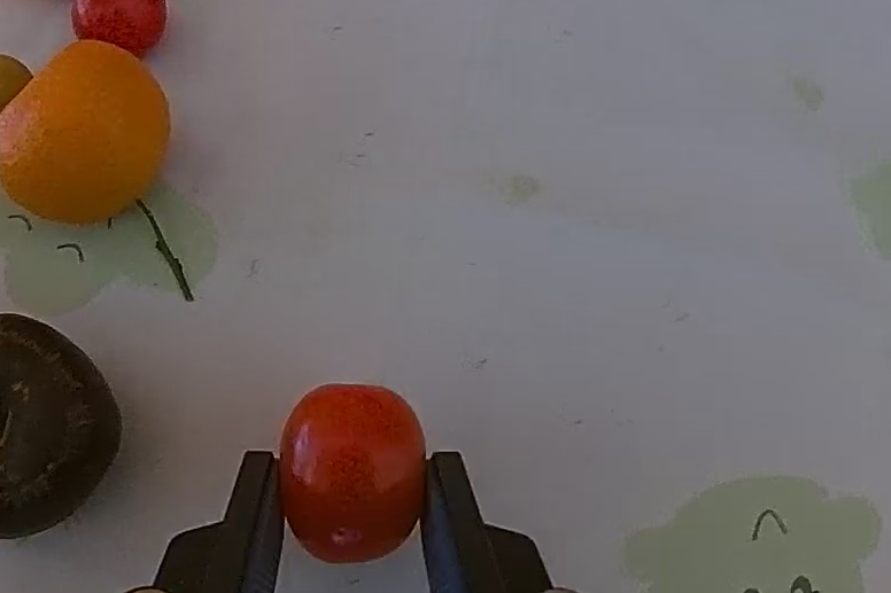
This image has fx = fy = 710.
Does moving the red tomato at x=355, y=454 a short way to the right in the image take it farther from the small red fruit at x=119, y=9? yes
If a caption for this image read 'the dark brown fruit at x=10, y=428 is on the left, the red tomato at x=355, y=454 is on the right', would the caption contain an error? no
